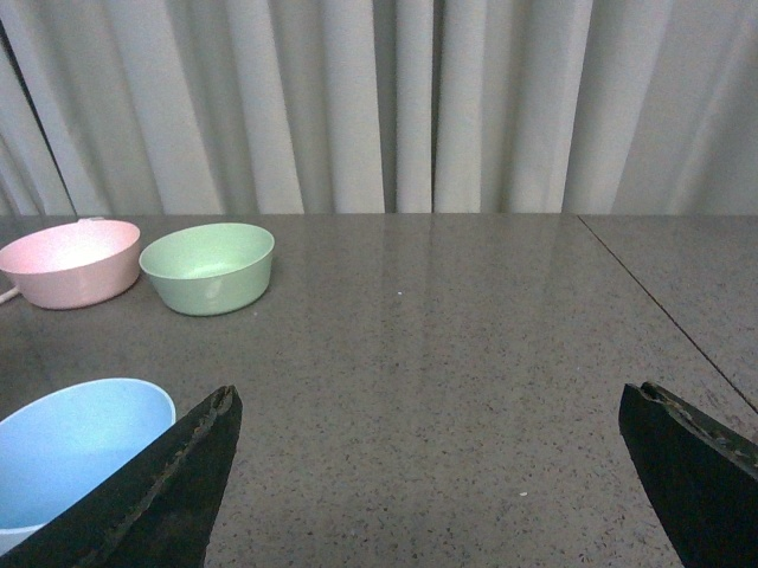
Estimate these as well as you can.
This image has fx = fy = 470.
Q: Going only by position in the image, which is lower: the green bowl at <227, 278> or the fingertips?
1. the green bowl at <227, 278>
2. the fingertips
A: 2. the fingertips
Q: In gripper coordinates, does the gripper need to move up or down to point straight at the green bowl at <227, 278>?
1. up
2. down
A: 2. down
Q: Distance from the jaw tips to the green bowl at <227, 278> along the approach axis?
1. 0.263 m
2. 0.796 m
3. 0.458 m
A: 1. 0.263 m
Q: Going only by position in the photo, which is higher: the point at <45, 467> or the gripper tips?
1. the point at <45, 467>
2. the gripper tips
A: 2. the gripper tips
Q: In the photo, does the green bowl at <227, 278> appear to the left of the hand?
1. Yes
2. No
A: 1. Yes
